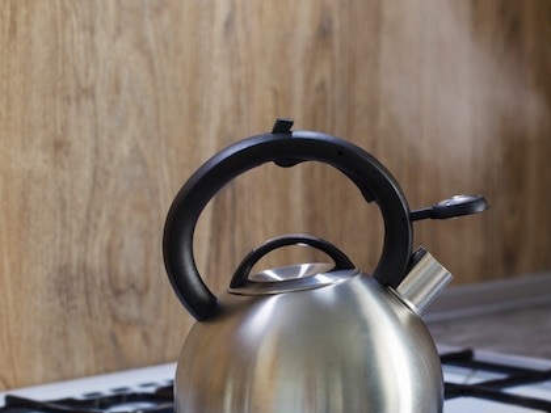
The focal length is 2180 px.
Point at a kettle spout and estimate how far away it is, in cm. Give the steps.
Location: (423, 281)
Edges: (411, 308), (433, 257)
Size in the image = √((433 - 411)² + (308 - 257)²) = 56 px
Actual size ≈ 4.3 cm
Distance from the camera = focal length · actual size / size in the image = 2180 · 4.3 / 56 = 167.4 cm
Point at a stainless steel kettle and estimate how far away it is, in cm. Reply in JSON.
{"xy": [310, 332], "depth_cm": 157.4}
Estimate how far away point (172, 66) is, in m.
2.17
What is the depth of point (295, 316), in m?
1.58
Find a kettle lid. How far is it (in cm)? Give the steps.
Location: (291, 272)
Edges: (232, 277), (350, 261)
Size in the image = √((350 - 232)² + (277 - 261)²) = 119 px
Actual size ≈ 9.0 cm
Distance from the camera = focal length · actual size / size in the image = 2180 · 9.0 / 119 = 164.9 cm
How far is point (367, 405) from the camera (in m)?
1.57
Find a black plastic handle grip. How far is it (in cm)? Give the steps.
Location: (281, 156)
Edges: (165, 224), (396, 182)
Size in the image = √((396 - 165)² + (224 - 182)²) = 235 px
Actual size ≈ 17.3 cm
Distance from the camera = focal length · actual size / size in the image = 2180 · 17.3 / 235 = 160.5 cm
